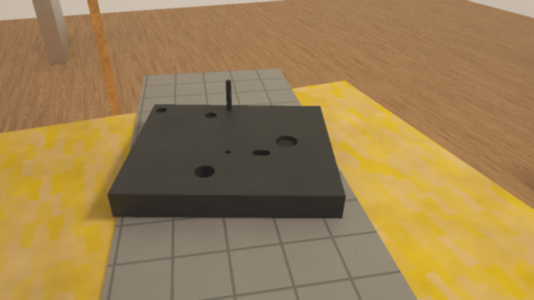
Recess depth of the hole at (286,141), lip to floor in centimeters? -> 0.5 cm.
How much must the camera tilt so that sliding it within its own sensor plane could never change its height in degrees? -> 58 deg.
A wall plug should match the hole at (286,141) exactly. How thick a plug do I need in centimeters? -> 2.4 cm.
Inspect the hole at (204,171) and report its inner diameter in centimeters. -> 2.0 cm.
